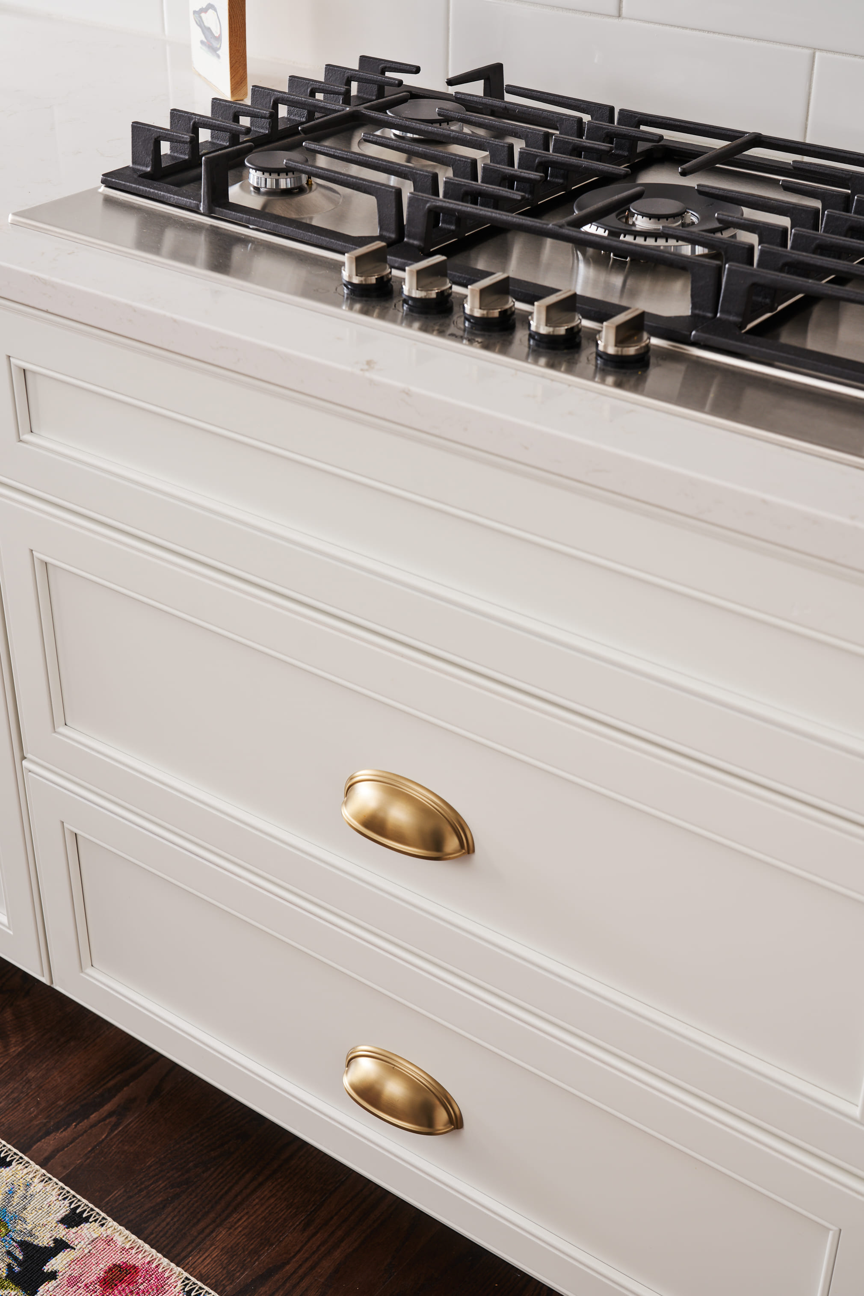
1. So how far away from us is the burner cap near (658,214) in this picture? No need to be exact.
1.3 metres
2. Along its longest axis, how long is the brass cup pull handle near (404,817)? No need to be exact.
0.1 metres
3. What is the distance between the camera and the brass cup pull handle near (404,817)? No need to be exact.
1.3 metres
